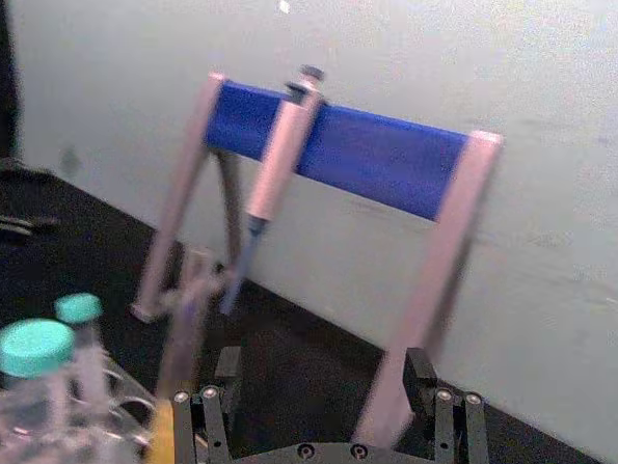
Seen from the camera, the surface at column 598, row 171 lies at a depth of 351 mm.
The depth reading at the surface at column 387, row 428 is 316 mm.
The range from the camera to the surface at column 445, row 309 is 394 mm.
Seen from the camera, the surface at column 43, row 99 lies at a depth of 828 mm.
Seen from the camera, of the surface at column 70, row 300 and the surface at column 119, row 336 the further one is the surface at column 119, row 336.
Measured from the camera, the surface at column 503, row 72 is 374 mm away.
